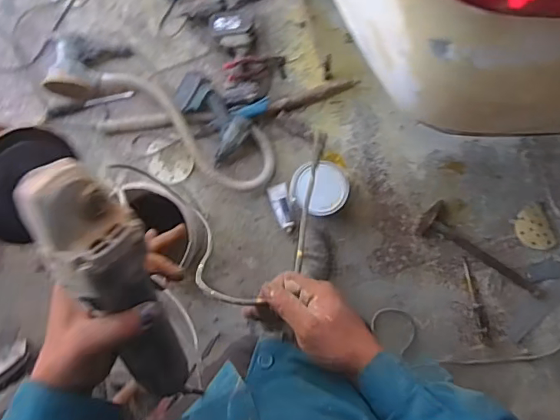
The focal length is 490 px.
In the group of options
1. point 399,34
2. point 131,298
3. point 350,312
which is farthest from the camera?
point 399,34

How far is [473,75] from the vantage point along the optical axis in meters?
0.720

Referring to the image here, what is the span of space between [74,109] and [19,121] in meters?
0.194

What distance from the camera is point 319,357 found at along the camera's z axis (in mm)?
483

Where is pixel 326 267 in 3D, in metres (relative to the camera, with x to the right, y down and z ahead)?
(0.137, 0.171, 1.447)

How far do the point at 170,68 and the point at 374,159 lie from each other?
2.239ft

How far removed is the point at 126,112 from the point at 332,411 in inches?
48.64

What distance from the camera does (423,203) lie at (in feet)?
4.747

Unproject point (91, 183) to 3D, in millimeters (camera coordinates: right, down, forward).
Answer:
(-143, -20, 367)

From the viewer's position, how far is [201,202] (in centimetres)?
146.6

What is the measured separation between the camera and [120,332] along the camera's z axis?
404 millimetres

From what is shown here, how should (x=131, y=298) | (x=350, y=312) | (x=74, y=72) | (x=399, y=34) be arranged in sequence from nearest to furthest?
(x=131, y=298) → (x=350, y=312) → (x=399, y=34) → (x=74, y=72)

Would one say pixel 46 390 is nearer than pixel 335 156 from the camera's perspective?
Yes

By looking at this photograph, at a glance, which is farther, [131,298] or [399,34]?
[399,34]

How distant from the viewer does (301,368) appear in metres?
0.553

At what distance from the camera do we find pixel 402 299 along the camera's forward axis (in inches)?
56.79

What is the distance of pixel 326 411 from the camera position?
0.476 meters

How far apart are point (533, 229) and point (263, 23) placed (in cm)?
100.4

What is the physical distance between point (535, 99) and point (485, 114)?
9.4 cm

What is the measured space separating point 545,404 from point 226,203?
1.115 m

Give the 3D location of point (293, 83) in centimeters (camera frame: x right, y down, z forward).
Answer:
(4.2, -38.6, 147.2)

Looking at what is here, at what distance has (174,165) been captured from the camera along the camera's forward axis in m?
1.465

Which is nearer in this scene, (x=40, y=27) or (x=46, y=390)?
(x=46, y=390)
